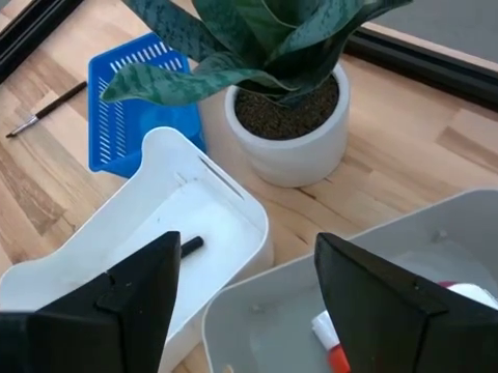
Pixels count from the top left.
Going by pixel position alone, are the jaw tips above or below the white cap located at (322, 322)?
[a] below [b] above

[b]

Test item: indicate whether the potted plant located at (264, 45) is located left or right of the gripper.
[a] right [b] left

[a]

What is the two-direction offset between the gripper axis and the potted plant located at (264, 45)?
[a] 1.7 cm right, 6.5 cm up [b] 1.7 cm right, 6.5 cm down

[a]

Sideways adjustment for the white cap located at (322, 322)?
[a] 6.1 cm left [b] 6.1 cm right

[b]

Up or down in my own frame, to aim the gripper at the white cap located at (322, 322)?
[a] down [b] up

[a]

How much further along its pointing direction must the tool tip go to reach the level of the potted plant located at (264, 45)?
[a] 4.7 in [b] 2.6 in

[a]

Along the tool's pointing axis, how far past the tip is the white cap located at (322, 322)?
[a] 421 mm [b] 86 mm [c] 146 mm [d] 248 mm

[b]

